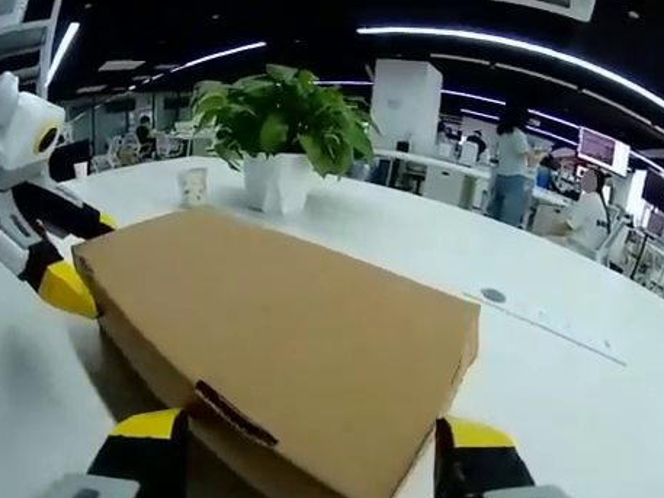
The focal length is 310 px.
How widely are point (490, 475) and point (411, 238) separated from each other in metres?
0.541

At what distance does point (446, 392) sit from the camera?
104 mm

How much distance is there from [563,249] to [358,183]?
0.742 metres

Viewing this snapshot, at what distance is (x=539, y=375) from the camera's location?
0.247 meters

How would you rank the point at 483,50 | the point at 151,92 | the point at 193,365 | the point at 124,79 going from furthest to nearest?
the point at 151,92 > the point at 124,79 > the point at 483,50 > the point at 193,365

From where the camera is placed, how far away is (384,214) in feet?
2.386

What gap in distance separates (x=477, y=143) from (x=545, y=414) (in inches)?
225.97

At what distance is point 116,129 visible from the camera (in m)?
4.901

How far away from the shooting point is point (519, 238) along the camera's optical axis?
0.728 meters

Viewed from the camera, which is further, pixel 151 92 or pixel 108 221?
pixel 151 92

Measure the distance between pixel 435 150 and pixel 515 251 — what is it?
16.651 feet

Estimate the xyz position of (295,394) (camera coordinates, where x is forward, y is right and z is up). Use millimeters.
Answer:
(98, -12, -51)

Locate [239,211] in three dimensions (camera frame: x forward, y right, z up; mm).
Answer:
(620, -194, 81)

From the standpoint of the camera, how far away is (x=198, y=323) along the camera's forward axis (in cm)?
12.8

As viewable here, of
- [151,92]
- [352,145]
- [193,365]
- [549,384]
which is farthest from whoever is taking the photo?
[151,92]

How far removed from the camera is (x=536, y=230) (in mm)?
2471

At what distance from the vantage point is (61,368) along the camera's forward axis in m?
0.174

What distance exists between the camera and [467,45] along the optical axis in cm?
374.3

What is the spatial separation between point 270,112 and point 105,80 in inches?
264.62

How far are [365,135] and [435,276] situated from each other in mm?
320

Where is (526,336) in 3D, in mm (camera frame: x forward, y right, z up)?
(311, 242, -100)

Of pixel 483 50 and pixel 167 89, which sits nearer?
pixel 483 50
